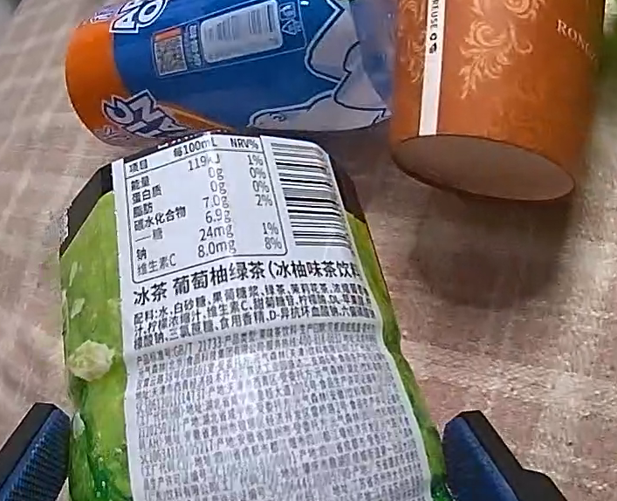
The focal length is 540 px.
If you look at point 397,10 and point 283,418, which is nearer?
point 283,418

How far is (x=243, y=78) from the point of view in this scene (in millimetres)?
155

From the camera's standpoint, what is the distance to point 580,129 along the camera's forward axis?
0.390 feet

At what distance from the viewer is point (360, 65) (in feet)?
0.47

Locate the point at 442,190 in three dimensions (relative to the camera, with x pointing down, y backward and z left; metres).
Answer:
(-0.019, -0.165, -0.042)

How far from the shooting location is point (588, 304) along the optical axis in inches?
5.24

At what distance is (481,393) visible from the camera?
138 millimetres

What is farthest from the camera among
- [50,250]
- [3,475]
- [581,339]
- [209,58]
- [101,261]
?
[50,250]

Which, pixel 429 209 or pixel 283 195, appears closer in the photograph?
pixel 283 195

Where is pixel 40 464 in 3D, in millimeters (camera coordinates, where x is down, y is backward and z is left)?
(40, -85, 49)

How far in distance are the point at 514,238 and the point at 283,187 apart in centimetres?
8.0

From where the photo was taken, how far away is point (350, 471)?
0.270ft

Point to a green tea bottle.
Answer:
(250, 409)

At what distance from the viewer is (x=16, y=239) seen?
257 millimetres

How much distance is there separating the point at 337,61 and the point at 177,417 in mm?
102

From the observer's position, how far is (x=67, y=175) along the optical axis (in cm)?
25.5

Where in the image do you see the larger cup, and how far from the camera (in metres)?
(498, 34), 0.112 metres

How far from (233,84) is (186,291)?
3.52 inches

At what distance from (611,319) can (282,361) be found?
0.315 ft
